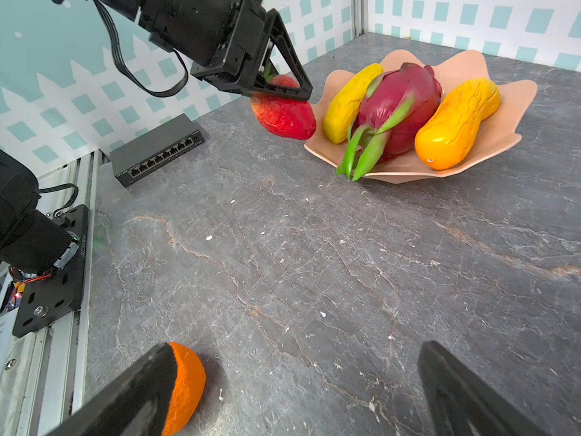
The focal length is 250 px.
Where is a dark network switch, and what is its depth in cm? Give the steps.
Pixel: (156, 156)
Endpoints: (113, 172), (197, 124)
Apparent size = √((197 - 113)² + (172 - 124)²) = 97 px
Real size ≈ 16.3 cm
Depth = focal length · real size / apparent size = 250 · 16.3 / 97 = 42.0 cm
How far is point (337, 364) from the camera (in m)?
0.201
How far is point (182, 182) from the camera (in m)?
0.412
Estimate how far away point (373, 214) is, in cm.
28.7
